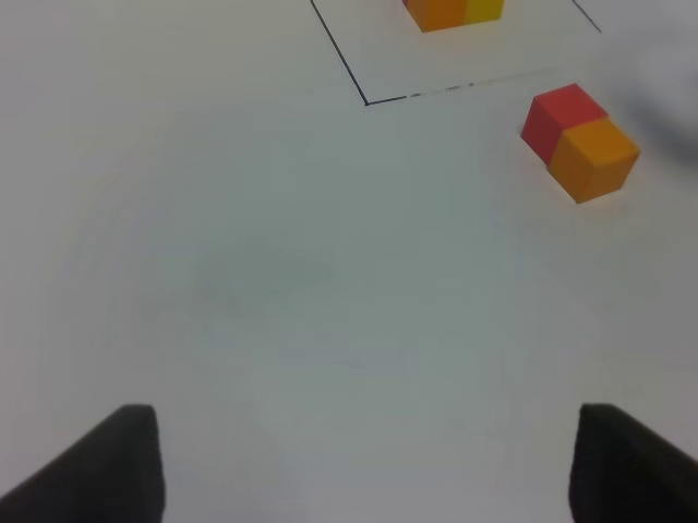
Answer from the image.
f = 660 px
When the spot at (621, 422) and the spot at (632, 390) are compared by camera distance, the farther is the spot at (632, 390).
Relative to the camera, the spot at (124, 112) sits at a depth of 52.0 cm.
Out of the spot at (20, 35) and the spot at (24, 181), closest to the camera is the spot at (24, 181).
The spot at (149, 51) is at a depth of 56.8 cm.
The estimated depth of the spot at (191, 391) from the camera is 37.8 cm.
